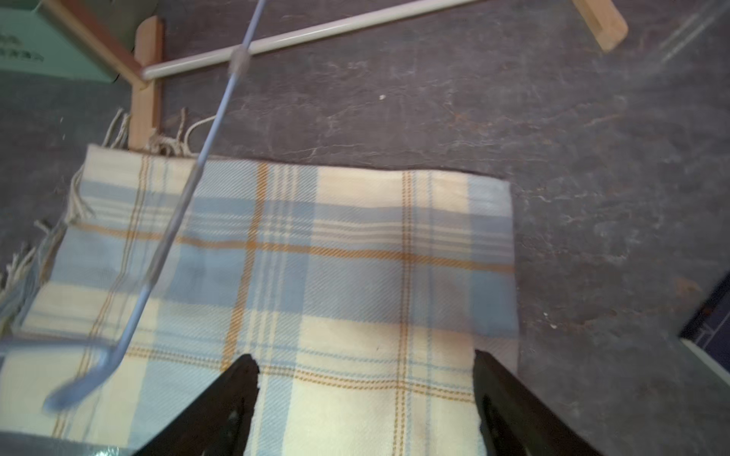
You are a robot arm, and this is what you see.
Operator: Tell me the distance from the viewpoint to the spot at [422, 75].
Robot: 12.8 inches
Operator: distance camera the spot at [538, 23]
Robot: 13.2 inches
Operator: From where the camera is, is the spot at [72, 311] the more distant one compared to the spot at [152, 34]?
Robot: No
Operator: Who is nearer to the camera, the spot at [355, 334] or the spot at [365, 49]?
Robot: The spot at [355, 334]
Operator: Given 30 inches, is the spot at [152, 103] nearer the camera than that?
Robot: Yes
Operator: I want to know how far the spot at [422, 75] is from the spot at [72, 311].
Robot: 17.4 inches
